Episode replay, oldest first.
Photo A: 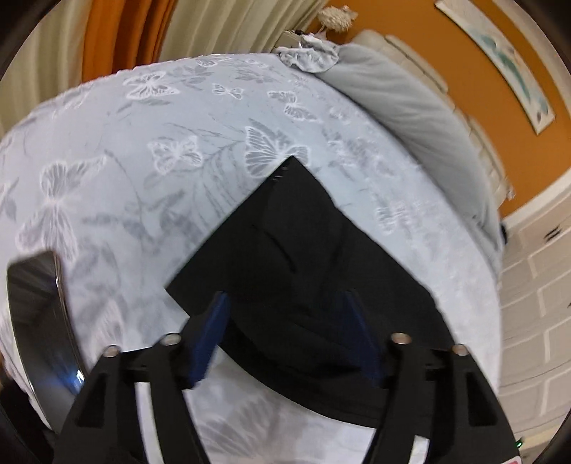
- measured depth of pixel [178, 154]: 22.8 cm
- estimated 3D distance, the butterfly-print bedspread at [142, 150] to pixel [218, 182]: 10.6 cm
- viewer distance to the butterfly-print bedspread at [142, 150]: 20.5 cm
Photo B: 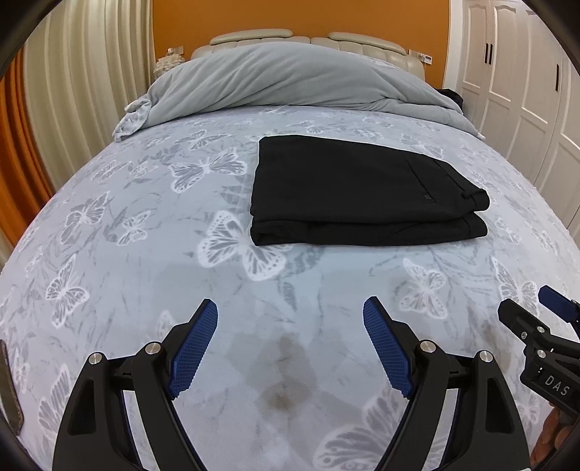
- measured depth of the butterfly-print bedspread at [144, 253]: 22.6 cm
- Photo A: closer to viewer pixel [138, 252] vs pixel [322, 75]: Pixel [138, 252]
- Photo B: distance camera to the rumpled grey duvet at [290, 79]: 62.9 cm
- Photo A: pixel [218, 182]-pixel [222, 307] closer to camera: Pixel [222, 307]
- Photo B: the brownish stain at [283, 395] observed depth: 13.5 cm
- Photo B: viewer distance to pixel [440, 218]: 23.0 cm
